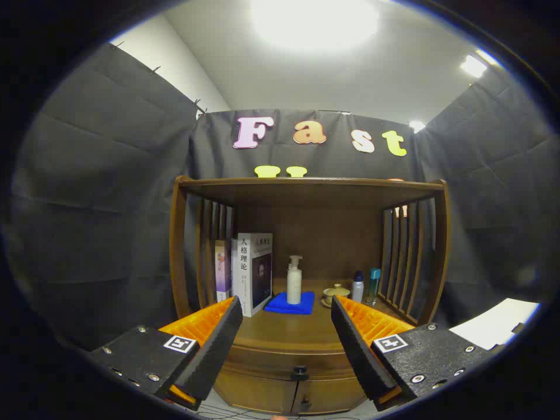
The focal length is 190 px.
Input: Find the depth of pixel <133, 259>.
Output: 27.9 in
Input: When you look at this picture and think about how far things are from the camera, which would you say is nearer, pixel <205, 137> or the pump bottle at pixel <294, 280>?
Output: the pump bottle at pixel <294, 280>
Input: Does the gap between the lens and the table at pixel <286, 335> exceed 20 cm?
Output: yes
